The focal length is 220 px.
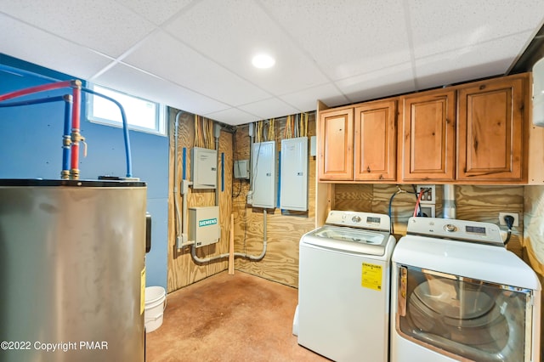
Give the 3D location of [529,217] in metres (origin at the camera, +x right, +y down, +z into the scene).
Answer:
(1.89, 0.26, 1.63)

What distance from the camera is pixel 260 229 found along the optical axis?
321 centimetres

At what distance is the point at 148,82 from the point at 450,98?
246cm

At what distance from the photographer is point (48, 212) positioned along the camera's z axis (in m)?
0.76

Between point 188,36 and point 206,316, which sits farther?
point 206,316

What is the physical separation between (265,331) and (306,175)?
1.68m

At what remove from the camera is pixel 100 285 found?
822 mm

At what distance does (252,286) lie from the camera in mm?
2908

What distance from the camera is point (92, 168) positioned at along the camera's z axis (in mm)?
2016

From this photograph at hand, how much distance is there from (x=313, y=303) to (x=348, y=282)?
0.38 meters

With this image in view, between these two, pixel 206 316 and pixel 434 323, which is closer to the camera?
pixel 434 323

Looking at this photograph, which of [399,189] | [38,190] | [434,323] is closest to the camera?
[38,190]

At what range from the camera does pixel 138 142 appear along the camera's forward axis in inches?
93.4

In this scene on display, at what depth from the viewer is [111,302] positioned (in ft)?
2.80

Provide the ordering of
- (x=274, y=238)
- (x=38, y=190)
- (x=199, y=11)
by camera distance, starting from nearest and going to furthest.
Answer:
(x=38, y=190), (x=199, y=11), (x=274, y=238)

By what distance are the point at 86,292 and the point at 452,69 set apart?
248 centimetres

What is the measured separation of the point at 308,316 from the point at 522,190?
1.98 m

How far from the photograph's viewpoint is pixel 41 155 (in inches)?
68.7

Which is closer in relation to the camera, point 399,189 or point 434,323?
point 434,323

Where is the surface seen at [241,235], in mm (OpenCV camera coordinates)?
(-460, 836, 3396)

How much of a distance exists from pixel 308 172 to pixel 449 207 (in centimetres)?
141

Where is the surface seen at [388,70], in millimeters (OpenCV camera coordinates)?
(884, -833, 1686)

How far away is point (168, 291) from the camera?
266cm
